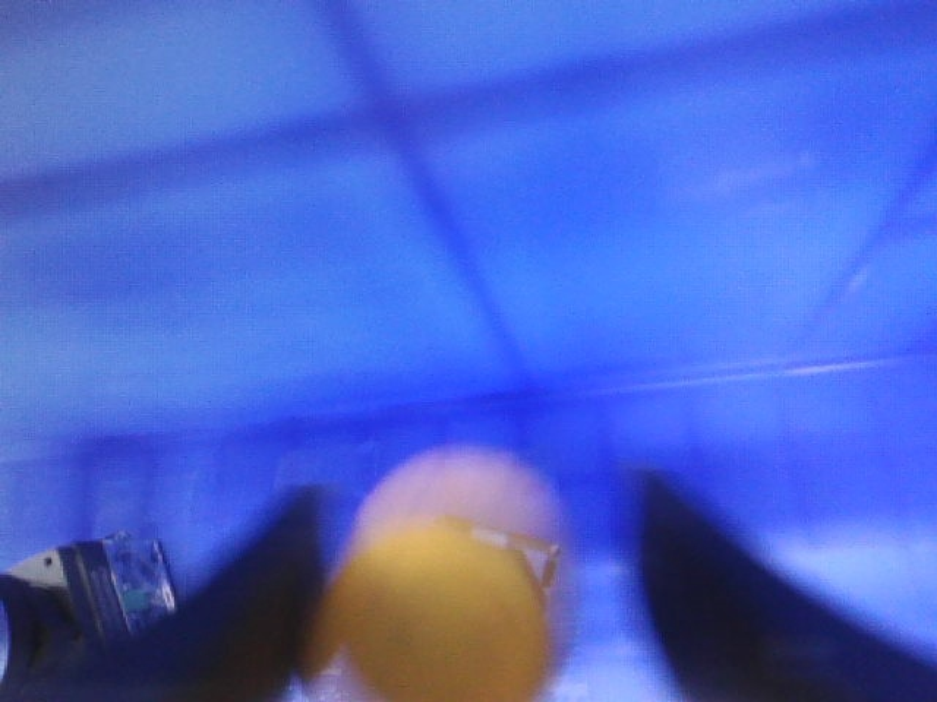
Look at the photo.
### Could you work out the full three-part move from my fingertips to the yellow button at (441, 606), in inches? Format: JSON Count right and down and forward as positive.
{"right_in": -0.2, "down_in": 0.2, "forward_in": -0.5}

